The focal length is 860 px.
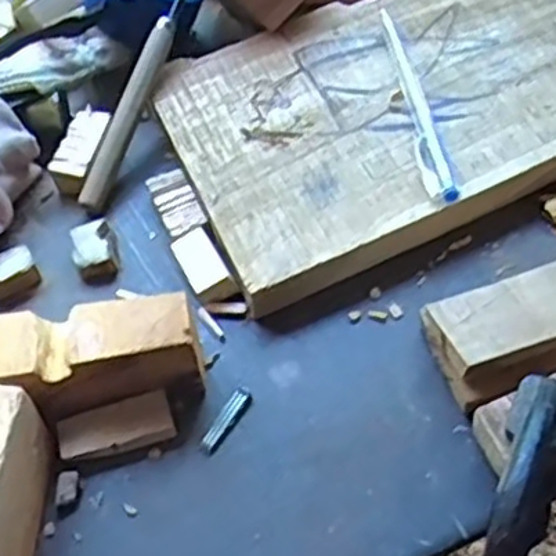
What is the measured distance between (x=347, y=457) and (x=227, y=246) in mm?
108

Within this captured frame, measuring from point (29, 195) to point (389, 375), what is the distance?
208 mm

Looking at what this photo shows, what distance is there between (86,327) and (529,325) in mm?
176

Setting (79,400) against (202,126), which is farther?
(202,126)

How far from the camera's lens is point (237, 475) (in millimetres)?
341

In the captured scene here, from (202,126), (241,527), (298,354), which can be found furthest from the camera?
(202,126)

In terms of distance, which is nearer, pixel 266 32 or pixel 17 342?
pixel 17 342

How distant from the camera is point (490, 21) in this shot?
17.74 inches

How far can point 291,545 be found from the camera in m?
0.321

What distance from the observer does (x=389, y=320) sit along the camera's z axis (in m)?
0.376

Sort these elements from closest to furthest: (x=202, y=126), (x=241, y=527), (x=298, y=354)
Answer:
1. (x=241, y=527)
2. (x=298, y=354)
3. (x=202, y=126)

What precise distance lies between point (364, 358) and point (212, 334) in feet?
0.222

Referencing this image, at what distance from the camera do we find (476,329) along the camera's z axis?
0.340 metres

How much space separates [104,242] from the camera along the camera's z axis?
401 mm

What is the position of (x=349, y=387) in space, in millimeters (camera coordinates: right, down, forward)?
(30, 46, 358)

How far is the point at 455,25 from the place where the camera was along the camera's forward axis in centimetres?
45.4

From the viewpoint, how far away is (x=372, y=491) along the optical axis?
0.331 meters

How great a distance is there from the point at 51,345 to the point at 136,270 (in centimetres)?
7.2

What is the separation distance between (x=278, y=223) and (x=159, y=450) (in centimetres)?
11.4

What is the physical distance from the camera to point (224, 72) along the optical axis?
452mm

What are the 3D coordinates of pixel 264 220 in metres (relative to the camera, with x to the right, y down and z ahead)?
(-0.006, -0.026, 0.390)

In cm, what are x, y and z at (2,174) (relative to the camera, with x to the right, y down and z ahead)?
(-13.1, -4.9, 41.4)

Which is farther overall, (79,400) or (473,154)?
(473,154)
